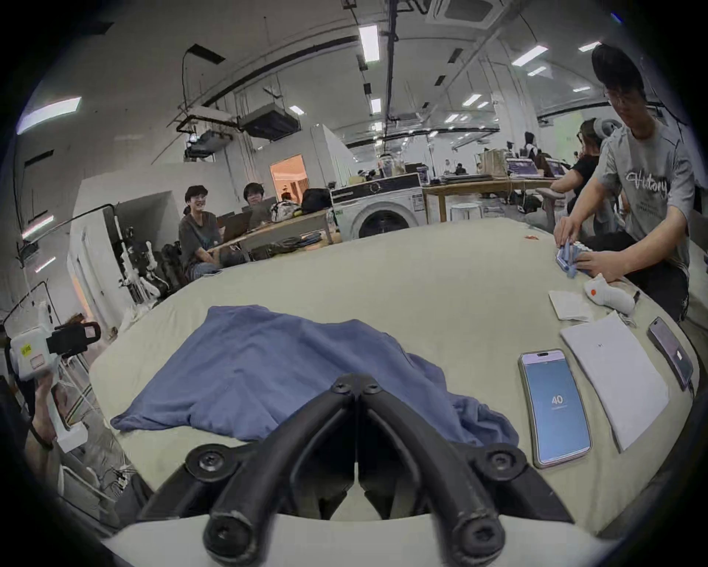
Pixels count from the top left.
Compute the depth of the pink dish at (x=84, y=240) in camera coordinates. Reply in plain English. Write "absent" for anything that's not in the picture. absent
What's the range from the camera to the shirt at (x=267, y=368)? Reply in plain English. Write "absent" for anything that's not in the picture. The depth of the shirt at (x=267, y=368) is 31 cm.
